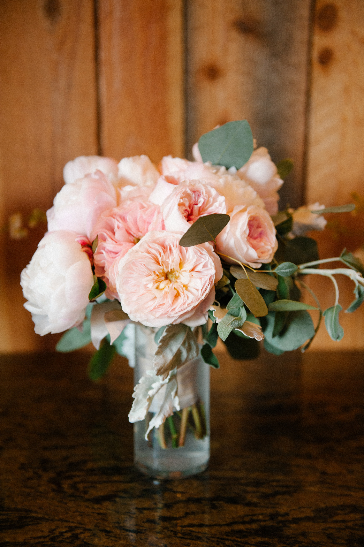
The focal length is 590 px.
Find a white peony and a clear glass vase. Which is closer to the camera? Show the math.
White peony: at (57, 283), depth: about 59.0 cm
Clear glass vase: at (178, 427), depth: about 70.3 cm
Depths: 59.0 < 70.3
Closer: white peony
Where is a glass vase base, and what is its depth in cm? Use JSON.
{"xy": [169, 472], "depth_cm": 70.1}
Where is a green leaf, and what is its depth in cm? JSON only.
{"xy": [174, 349], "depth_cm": 60.8}
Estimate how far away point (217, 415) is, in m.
0.847
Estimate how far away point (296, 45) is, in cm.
95.7
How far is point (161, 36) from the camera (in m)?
0.949
